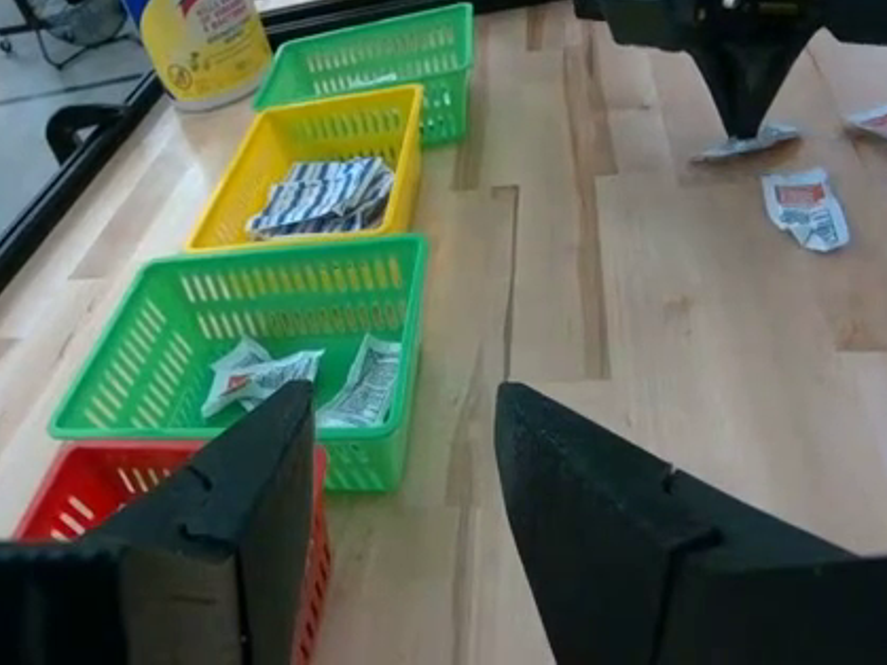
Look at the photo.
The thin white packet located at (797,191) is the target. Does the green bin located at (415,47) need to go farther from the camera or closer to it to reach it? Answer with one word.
closer

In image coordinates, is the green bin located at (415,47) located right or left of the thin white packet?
left

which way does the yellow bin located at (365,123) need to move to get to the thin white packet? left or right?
right

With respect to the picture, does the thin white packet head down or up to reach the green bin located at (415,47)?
up

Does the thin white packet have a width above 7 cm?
no

